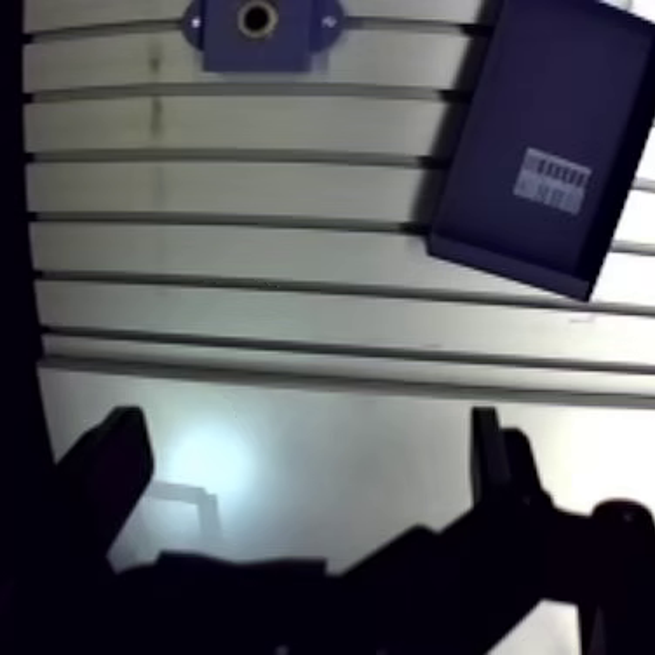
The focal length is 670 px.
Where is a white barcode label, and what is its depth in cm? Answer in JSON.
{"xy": [551, 178], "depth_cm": 46.8}
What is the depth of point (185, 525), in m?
0.575
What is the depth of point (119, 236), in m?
0.487
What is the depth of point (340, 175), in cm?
47.4
